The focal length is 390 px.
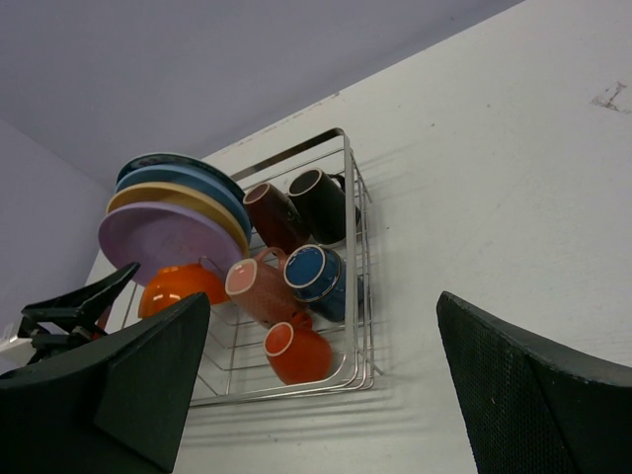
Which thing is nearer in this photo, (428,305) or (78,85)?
(428,305)

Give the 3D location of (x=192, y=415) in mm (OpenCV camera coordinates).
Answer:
(-176, 229, 514)

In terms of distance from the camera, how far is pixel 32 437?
0.061 metres

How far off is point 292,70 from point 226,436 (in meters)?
0.624

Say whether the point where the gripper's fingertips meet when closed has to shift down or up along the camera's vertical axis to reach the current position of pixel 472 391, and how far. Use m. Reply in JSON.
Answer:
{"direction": "down", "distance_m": 0.026}

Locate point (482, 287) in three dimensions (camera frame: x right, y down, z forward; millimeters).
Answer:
(162, 46, 396)

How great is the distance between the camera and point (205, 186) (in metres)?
0.490

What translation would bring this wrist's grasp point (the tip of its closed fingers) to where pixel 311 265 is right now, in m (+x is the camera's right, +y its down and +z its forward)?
(-0.011, 0.004, 0.243)

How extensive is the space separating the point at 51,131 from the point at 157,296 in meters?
0.672

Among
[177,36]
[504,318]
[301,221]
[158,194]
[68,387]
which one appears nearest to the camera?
[68,387]

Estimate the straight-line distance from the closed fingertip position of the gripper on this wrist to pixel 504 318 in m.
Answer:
0.287

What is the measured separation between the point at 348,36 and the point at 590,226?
0.507 meters

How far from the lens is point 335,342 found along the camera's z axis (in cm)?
45.4

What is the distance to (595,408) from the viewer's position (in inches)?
2.39

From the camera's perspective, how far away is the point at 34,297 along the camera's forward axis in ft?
2.699

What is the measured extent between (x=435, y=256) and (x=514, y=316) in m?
0.108

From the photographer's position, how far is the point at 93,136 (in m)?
0.895

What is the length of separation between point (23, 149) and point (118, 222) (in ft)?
2.002

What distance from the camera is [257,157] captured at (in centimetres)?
75.4

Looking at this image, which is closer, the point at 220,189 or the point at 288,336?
the point at 288,336

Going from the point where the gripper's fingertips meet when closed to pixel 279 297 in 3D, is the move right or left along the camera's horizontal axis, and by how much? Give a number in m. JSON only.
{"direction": "left", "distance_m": 0.047}

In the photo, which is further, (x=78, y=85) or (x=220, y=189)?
(x=78, y=85)

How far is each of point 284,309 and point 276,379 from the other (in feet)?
0.320

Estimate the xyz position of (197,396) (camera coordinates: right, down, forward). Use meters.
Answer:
(-0.173, 0.209, 0.526)

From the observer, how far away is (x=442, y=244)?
445 mm

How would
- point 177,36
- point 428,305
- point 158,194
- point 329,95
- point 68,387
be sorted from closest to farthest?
point 68,387
point 428,305
point 158,194
point 177,36
point 329,95

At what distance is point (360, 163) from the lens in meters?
0.589
